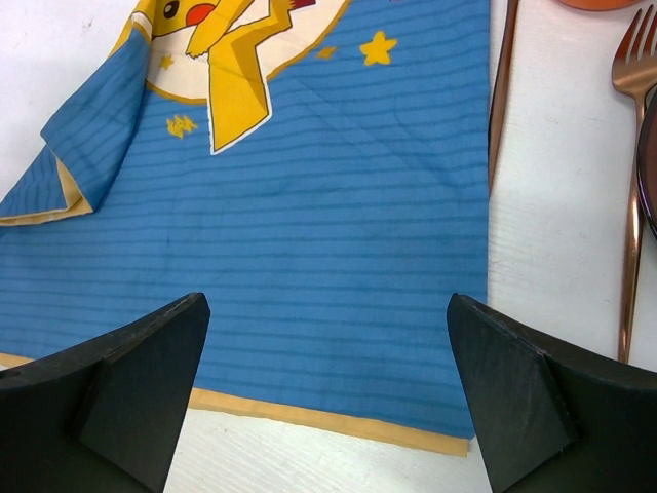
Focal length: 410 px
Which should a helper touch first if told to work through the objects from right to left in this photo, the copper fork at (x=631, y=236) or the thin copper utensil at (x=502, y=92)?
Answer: The copper fork
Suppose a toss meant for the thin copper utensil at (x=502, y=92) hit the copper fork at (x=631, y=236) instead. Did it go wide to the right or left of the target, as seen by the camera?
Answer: Right
